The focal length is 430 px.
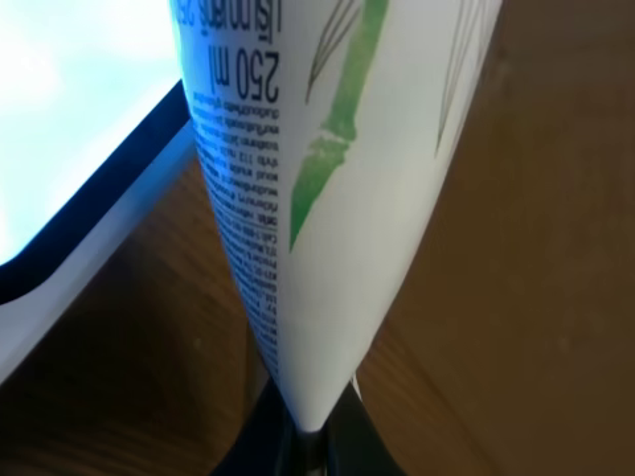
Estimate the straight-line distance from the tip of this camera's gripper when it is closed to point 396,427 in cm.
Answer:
24.8

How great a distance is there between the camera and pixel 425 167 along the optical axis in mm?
68

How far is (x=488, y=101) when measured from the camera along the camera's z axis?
0.557 feet

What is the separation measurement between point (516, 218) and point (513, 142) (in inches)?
1.87

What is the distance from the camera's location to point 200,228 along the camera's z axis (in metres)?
0.189

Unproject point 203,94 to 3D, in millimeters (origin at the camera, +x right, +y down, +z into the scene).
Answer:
(-16, -21, 61)

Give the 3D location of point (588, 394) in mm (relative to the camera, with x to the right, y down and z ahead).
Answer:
(195, 113, 308)

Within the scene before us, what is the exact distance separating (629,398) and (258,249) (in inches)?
13.22

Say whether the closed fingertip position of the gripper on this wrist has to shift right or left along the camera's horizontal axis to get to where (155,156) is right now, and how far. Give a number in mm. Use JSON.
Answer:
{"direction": "left", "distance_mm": 34}

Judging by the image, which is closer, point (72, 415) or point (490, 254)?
point (72, 415)

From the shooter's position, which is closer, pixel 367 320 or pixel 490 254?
pixel 367 320

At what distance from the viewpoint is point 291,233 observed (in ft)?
0.217

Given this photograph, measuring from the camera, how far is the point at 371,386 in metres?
0.289

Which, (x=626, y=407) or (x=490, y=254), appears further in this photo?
(x=626, y=407)

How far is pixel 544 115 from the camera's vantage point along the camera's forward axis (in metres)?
0.166

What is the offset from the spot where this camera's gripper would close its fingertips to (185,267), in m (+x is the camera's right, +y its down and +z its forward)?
(-0.055, -0.022, 0.087)

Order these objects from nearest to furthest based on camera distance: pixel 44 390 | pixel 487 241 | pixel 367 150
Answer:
pixel 367 150 < pixel 44 390 < pixel 487 241

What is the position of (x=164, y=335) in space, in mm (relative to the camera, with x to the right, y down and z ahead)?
(-61, 39, 171)

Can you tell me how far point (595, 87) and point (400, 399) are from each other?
0.804 ft

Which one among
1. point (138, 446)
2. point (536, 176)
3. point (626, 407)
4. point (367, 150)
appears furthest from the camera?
point (626, 407)

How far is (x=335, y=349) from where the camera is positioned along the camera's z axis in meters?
0.072

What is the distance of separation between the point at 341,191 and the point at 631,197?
0.175 meters

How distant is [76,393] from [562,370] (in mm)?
298

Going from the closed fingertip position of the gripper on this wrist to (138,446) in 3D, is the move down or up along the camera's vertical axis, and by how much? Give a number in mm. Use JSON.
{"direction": "down", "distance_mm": 43}

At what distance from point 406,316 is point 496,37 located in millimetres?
208

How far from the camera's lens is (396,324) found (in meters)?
0.319

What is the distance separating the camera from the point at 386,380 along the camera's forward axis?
0.308 meters
